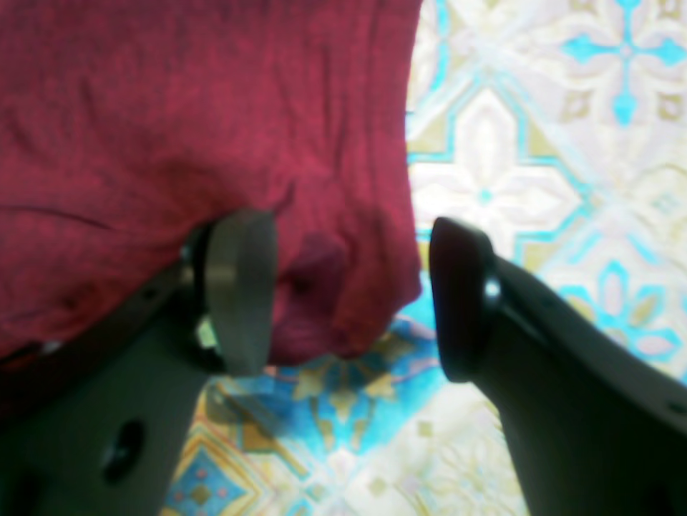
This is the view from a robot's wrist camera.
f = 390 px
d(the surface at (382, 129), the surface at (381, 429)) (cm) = 13.1
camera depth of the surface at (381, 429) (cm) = 17.6
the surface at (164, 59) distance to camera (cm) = 15.8
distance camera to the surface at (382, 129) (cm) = 16.3
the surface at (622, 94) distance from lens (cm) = 17.0
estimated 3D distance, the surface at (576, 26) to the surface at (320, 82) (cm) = 11.3
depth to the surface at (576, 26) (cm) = 16.7
